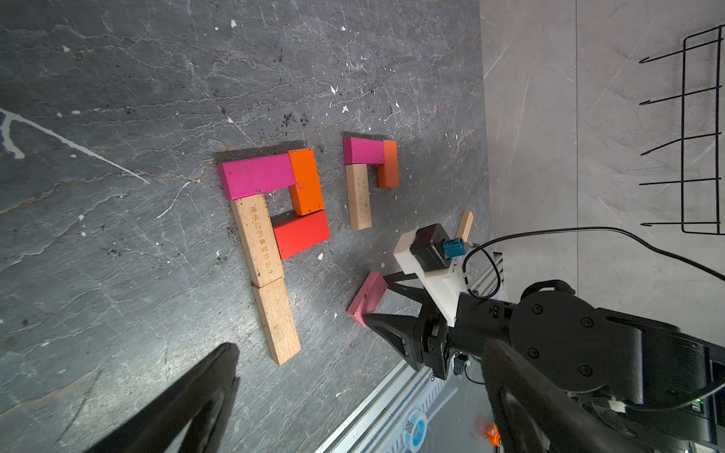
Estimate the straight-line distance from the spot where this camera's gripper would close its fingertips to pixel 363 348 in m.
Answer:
0.261

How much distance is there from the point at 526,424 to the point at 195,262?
0.216 metres

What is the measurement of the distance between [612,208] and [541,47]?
38.1cm

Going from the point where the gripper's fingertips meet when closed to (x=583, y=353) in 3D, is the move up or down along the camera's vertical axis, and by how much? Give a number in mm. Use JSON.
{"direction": "down", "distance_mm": 28}

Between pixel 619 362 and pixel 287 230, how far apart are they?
0.801 feet

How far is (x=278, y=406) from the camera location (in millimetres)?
248

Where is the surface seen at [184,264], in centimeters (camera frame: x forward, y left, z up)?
(19.1, 13.3, -3.3)

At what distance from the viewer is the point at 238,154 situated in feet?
0.712

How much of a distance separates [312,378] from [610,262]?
70.7 cm

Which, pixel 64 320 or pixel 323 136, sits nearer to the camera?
pixel 64 320

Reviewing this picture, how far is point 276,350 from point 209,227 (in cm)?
11.7

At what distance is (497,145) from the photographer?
0.698 meters

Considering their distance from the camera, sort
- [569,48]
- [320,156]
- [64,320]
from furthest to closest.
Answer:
[569,48] → [320,156] → [64,320]

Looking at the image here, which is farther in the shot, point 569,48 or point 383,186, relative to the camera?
point 569,48

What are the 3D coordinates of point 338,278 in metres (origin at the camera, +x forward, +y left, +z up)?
(0.298, 0.027, -0.067)

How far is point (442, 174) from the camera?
0.483 metres

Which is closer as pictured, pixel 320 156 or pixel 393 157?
pixel 320 156

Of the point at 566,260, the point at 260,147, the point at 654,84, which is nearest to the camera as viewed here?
the point at 260,147

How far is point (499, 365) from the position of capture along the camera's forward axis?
86 mm

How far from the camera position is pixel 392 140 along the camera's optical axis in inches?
14.57

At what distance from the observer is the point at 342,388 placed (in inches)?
12.08

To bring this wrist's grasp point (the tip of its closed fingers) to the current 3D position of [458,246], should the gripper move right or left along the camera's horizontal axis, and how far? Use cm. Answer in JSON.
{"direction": "right", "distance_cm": 9.0}

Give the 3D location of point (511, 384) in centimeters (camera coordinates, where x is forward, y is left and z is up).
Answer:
(8.0, -4.7, -5.0)

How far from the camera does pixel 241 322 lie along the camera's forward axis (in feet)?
0.726

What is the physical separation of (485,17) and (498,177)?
0.389 metres

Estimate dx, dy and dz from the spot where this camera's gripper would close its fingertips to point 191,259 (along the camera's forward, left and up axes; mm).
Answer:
(99, 130, 20)

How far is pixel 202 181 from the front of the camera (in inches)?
7.82
